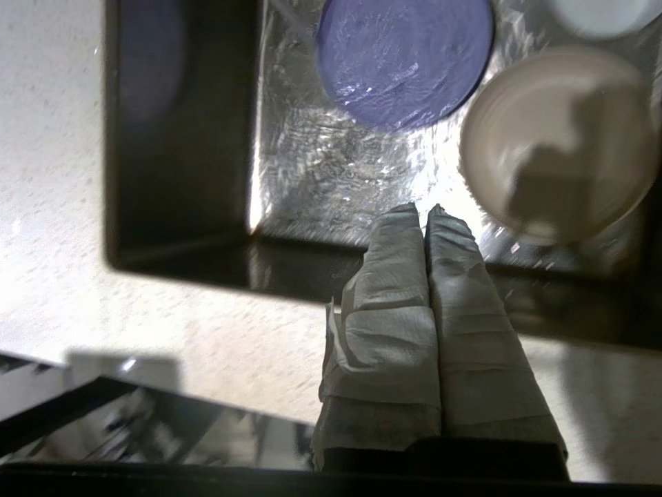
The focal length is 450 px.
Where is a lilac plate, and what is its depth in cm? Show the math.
Pixel: (406, 61)
Edges: (316, 65), (487, 65)
Size in the image = 487 - 316 = 171 px
Actual size ~ 19.7 cm
Depth = focal length * actual size / size in the image = 450 * 19.7 / 171 = 51.8 cm
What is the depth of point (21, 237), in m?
0.413
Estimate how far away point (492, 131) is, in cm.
49.3
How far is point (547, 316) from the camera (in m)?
0.349
